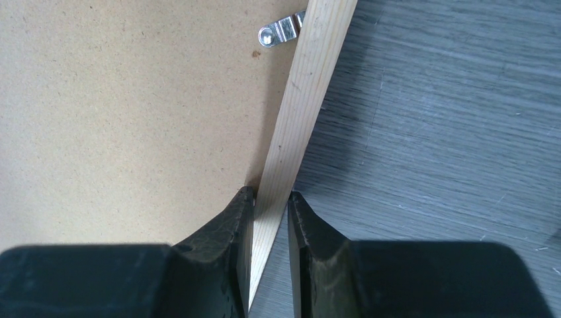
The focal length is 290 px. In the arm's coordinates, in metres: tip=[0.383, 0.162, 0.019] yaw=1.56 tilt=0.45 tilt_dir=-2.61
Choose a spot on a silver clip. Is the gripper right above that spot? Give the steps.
Silver clip: at (281, 31)
Going straight down, the gripper lands at: (271, 197)
Gap right in the picture ≈ 0.005 m
Gap up in the picture ≈ 0.079 m
Picture right, in the arm's axes = (cos(yaw), sin(yaw)) = (cos(1.56), sin(1.56)) = (0.011, 1.000)
Picture up, in the arm's axes = (-sin(yaw), cos(yaw)) = (-1.000, 0.011)
Move = gap right * picture right + gap up * picture up = 0.005 * (0.011, 1.000) + 0.079 * (-1.000, 0.011) = (-0.079, 0.006) m
Target = tip + move = (0.383, 0.162) + (-0.079, 0.006) = (0.304, 0.168) m
Length of the move = sqrt((-0.079)^2 + 0.006^2) = 0.079 m
Lined up (within 0.02 m)? 0.079 >= 0.02, so no
